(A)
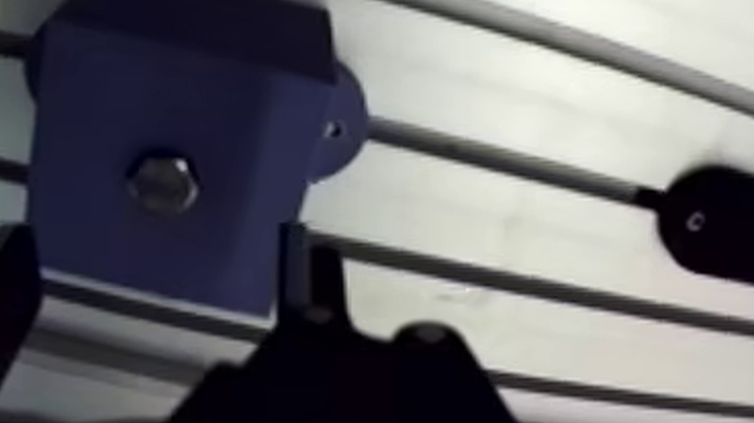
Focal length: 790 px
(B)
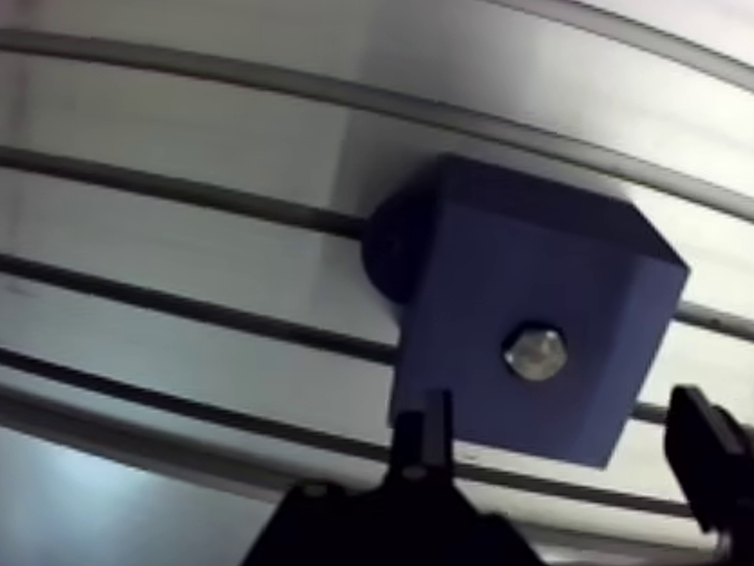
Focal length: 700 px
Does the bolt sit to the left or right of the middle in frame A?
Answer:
left
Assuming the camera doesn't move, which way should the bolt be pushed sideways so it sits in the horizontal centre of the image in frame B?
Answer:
left
